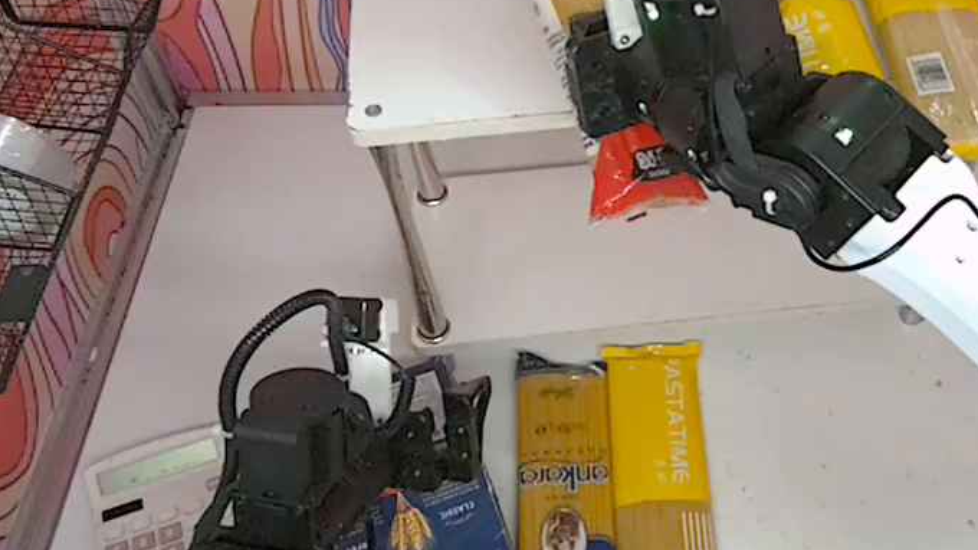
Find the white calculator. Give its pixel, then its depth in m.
(147, 500), 0.891 m
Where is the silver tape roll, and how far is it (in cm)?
(42, 151), 74.7 cm
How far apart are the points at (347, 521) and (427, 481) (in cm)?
7.8
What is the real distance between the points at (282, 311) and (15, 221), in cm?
27.9
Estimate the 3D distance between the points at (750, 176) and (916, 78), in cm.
26.4
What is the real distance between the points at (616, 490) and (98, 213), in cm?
63.5
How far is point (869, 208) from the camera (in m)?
0.490
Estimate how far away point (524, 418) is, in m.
0.951
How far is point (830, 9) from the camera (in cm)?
75.9
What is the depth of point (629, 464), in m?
0.923
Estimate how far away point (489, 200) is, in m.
1.067
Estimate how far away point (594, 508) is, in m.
0.894
